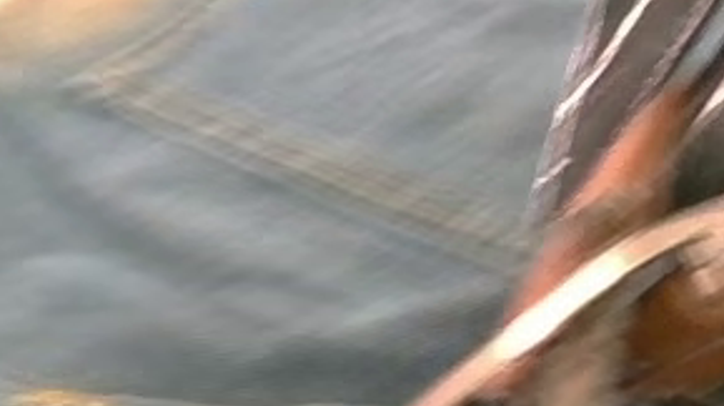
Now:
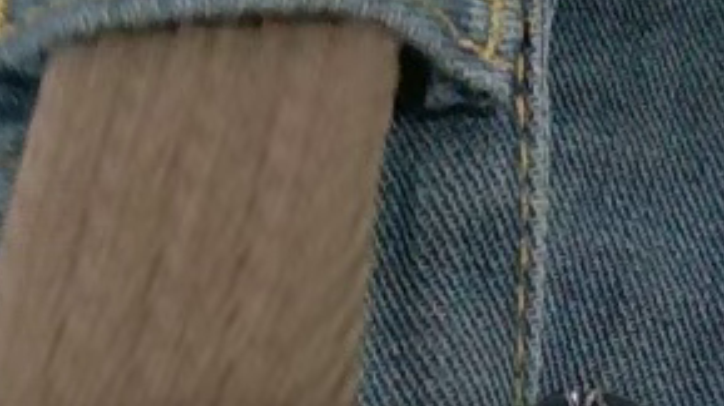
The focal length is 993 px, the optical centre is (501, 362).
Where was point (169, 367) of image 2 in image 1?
out of view
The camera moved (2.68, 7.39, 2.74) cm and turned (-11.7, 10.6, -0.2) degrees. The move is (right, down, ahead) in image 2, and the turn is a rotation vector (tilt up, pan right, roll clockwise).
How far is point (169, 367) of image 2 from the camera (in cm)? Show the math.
In image 1: out of view, so can't triangulate
Estimated depth ~ 6.9 cm
